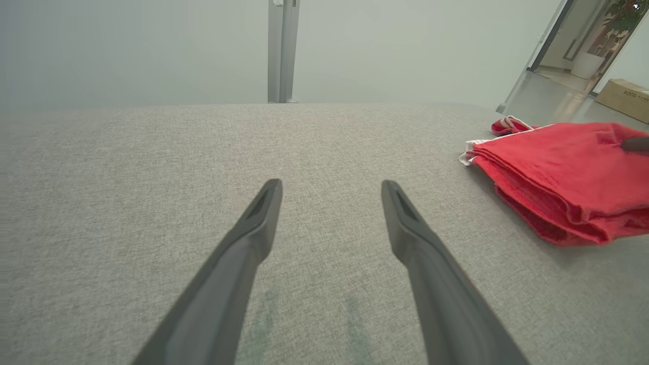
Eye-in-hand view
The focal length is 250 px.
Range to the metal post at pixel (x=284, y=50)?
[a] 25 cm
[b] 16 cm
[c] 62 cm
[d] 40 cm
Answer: c
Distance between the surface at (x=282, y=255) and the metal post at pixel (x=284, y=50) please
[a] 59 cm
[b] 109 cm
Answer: a
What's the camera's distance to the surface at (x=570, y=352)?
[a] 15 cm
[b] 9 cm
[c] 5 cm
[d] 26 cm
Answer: a
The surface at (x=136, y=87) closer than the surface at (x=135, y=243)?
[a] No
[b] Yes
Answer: a
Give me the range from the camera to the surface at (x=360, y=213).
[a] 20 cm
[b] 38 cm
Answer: a
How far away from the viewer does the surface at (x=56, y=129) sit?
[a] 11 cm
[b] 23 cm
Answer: b
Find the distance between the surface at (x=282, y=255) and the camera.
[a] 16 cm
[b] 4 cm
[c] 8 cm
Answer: a
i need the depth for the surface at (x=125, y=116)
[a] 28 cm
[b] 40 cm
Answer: a
